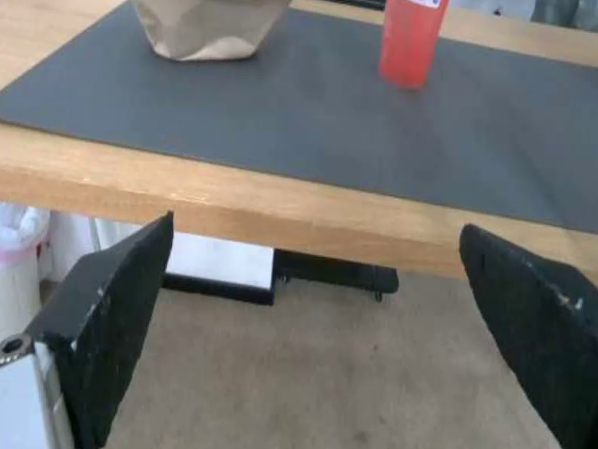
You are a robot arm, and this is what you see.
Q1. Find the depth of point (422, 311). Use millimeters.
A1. around 1426 mm

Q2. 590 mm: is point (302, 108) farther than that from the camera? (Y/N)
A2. N

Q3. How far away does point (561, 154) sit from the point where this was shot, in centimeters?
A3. around 37.4 cm

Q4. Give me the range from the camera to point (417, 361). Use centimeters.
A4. around 127.0 cm

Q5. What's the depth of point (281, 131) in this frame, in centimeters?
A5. around 31.4 cm

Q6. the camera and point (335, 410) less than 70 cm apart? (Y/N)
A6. N

